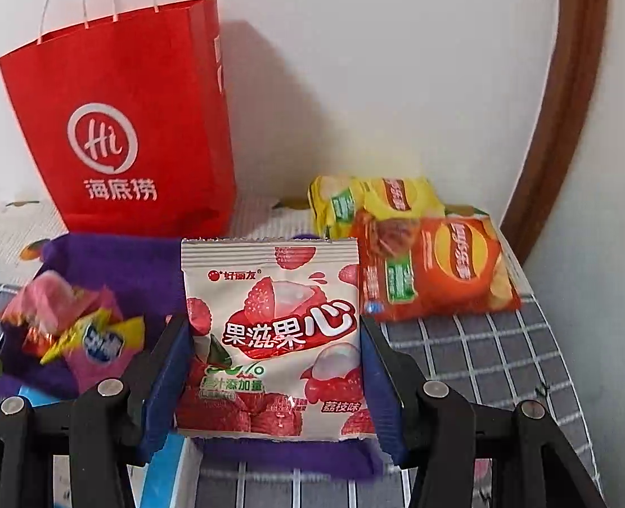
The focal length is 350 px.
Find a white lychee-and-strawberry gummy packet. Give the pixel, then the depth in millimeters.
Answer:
(273, 328), 108 millimeters

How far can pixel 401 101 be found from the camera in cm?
41.1

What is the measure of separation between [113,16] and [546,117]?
0.610 m

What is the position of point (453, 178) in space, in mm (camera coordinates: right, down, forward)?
(223, -113, 500)

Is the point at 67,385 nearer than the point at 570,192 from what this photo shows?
Yes

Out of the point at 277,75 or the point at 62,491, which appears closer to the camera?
the point at 62,491

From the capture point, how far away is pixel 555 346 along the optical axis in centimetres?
31.7

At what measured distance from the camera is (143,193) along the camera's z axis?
0.339 m

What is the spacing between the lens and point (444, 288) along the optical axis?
0.328 meters

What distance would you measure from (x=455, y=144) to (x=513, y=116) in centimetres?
11.0

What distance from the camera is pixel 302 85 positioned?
1.271 feet

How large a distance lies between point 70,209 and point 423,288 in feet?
1.388

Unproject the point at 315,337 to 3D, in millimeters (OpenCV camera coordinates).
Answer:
(1, 26, 107)

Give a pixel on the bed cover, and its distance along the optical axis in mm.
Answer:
(464, 385), 292 mm

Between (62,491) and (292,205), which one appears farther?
(292,205)

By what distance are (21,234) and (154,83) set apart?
0.366 meters

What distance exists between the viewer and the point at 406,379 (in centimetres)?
8.6

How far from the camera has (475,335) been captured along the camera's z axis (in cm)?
33.1

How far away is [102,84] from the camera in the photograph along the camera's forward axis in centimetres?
24.4
